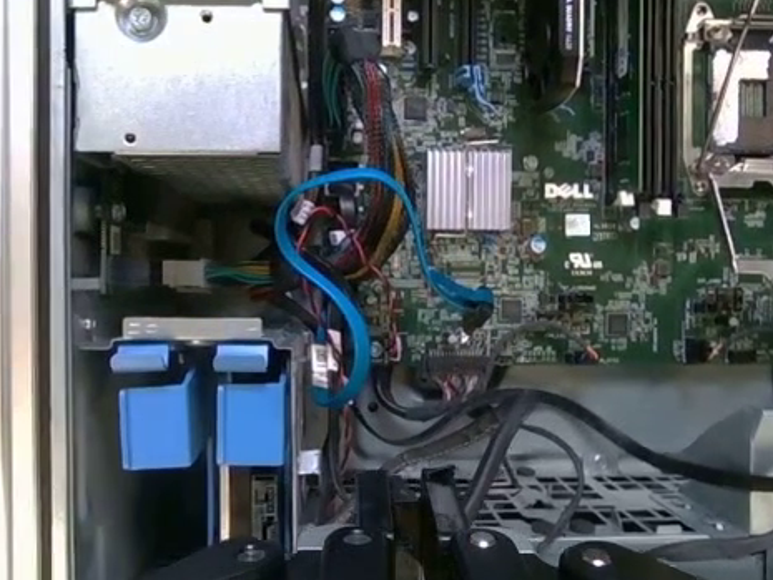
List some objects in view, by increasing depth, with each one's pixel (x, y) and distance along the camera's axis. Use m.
- silver heat sink: [466, 188], 0.338 m
- black cable: [381, 378], 0.347 m

